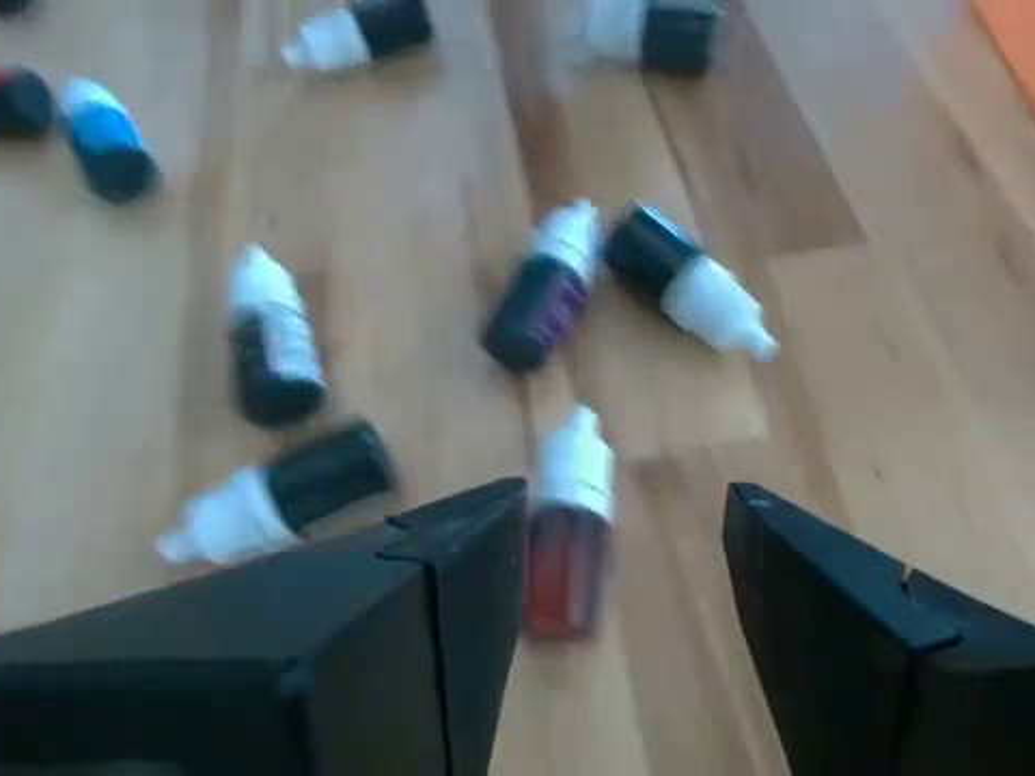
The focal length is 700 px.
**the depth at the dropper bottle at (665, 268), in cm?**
Somewhere near 16.8 cm.

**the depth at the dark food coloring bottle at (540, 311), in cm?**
Somewhere near 16.1 cm.

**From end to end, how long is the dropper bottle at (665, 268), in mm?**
That's around 49 mm.

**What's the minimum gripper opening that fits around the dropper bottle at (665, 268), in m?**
Close to 0.017 m.

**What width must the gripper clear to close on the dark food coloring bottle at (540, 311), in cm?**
Close to 1.8 cm.

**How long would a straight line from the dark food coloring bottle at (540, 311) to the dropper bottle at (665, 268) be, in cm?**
roughly 3.2 cm

